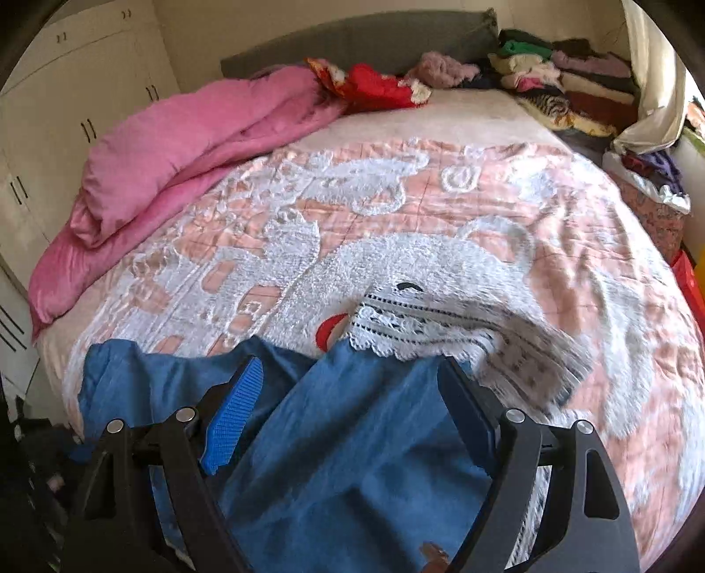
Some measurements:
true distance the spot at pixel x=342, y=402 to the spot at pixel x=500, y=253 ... 8.7in
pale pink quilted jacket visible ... No
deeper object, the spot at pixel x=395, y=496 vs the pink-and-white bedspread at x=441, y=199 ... The pink-and-white bedspread at x=441, y=199
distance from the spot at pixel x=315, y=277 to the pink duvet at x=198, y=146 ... 19.0in
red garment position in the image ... x=375, y=88
